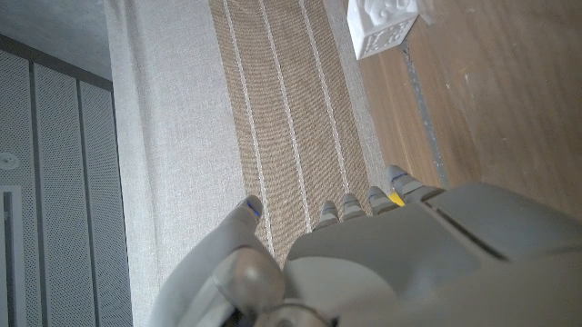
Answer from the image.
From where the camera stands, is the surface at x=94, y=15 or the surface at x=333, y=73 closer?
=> The surface at x=333, y=73
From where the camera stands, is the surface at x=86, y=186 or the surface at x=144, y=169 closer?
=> The surface at x=144, y=169
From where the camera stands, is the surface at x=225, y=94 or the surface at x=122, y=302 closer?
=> The surface at x=225, y=94
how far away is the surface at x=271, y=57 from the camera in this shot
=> Approx. 561 mm
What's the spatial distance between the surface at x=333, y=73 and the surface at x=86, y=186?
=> Approx. 1301 mm
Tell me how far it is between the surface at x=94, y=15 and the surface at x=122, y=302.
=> Approx. 1282 mm
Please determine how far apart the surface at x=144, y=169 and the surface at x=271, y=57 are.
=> Approx. 507 mm
